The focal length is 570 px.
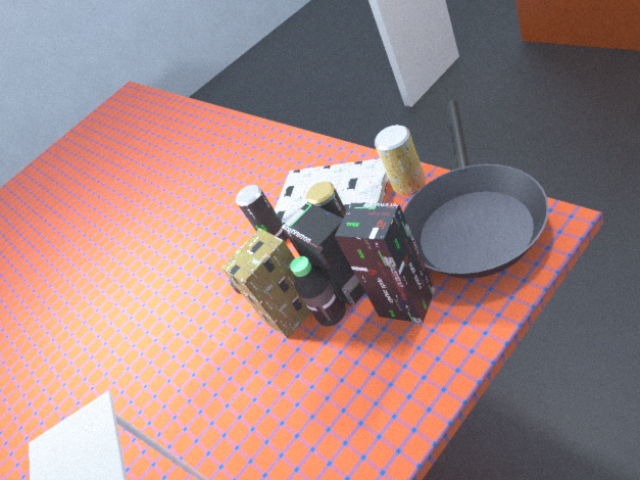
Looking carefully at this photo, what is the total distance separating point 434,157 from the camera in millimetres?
2071

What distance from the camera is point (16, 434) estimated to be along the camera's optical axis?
106.8cm

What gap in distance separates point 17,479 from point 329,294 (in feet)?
2.12

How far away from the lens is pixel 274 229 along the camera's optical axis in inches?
43.13

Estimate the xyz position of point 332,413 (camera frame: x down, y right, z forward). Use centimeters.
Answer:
(25.7, 1.8, 84.3)

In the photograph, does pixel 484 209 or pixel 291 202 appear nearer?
pixel 484 209

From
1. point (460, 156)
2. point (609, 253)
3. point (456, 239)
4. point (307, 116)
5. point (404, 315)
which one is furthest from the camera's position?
point (307, 116)

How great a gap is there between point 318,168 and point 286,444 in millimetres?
596

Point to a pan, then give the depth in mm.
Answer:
(476, 214), 984 mm

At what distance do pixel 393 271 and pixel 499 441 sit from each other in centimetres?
75.2

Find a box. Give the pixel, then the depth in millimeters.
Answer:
(324, 248), 864 millimeters

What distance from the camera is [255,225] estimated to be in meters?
1.08

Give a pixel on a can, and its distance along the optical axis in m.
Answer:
(259, 211), 1.059 m

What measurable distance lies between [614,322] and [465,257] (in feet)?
2.33

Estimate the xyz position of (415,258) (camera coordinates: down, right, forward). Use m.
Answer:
(0.028, 0.142, 0.844)

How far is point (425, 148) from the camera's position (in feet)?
6.97

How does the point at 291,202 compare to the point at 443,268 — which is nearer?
the point at 443,268

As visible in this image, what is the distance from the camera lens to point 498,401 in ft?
4.58

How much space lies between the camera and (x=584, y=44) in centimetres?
214.9

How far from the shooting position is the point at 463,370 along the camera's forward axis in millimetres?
809
